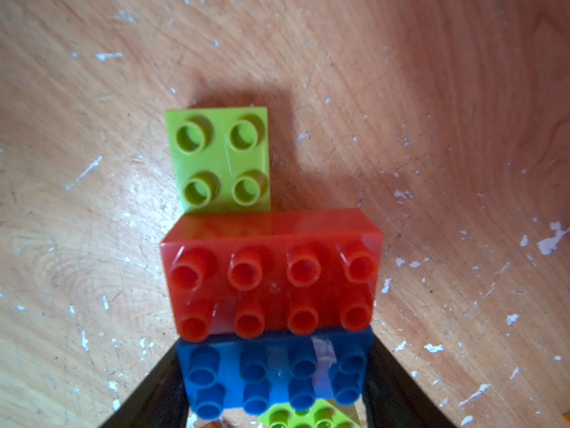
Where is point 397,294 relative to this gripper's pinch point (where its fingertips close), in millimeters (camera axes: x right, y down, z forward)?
(60, -10, 30)

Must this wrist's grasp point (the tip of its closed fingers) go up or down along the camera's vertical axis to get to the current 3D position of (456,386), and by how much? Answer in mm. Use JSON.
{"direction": "down", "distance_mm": 52}

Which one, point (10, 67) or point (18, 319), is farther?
point (18, 319)

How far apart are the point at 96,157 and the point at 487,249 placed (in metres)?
0.181

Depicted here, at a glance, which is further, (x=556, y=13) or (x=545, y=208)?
(x=545, y=208)

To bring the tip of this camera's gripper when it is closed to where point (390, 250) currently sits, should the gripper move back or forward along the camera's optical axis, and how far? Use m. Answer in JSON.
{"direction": "forward", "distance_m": 0.021}

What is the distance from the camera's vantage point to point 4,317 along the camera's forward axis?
0.114 metres

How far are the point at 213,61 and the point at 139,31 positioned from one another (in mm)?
26

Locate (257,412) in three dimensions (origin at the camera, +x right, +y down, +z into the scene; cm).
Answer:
(-0.9, 6.1, 8.1)

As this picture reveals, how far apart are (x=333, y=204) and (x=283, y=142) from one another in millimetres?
34

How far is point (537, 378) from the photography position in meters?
0.158

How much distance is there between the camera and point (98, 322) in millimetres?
118

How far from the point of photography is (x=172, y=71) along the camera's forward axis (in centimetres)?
8.5

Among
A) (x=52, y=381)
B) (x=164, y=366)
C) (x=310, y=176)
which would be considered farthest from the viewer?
(x=52, y=381)

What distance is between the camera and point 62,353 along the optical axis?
12.3 centimetres

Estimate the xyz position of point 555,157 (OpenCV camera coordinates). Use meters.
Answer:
(0.118, -0.023, 0.108)

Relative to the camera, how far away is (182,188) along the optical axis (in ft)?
0.246

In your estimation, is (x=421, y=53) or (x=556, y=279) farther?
(x=556, y=279)

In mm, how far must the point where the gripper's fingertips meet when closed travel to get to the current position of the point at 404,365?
93

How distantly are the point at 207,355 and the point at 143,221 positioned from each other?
6.0 centimetres

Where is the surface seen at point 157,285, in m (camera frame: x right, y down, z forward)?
(-0.061, 0.031, 0.114)

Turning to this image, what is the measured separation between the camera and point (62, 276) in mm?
109

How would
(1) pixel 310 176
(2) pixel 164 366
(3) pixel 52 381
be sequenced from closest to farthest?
(2) pixel 164 366 < (1) pixel 310 176 < (3) pixel 52 381

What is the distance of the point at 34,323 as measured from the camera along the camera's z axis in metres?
0.116

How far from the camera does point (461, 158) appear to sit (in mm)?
104

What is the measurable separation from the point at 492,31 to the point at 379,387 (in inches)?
4.78

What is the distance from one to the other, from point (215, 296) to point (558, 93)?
15.0 cm
